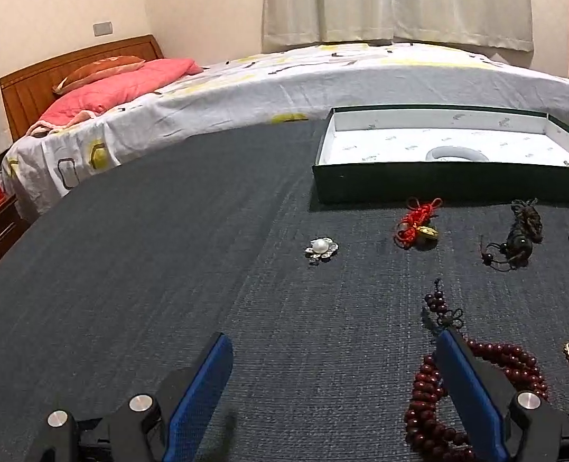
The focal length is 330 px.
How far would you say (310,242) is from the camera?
9.19 inches

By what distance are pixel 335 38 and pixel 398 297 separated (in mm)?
1925

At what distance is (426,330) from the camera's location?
15.0 cm

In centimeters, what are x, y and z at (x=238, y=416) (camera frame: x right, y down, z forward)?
(-2.4, 8.5, 13.1)

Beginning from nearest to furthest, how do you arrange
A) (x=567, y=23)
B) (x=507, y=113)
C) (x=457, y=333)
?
(x=457, y=333)
(x=507, y=113)
(x=567, y=23)

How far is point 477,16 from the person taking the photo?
134.2cm

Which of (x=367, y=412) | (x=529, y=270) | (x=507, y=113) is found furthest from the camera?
(x=507, y=113)

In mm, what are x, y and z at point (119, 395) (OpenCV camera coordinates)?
(-98, 89, 149)

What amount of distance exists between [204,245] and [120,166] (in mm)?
426

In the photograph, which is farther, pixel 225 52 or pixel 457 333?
pixel 225 52

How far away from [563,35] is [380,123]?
85.65 inches

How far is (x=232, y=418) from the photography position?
0.13 metres

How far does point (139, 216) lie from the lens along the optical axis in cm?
33.4

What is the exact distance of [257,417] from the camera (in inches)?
5.10

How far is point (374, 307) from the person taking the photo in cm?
17.1

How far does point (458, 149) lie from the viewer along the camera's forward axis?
1.025ft

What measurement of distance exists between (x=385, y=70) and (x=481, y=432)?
63.7 centimetres

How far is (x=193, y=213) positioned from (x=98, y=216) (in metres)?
0.16

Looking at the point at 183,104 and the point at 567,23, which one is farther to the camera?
the point at 567,23

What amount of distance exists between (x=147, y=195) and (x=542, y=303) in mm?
415

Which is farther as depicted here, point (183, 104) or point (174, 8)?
point (174, 8)

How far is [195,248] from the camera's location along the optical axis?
25.6 cm

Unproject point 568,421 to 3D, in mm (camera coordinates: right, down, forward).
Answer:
(72, 50, 48)
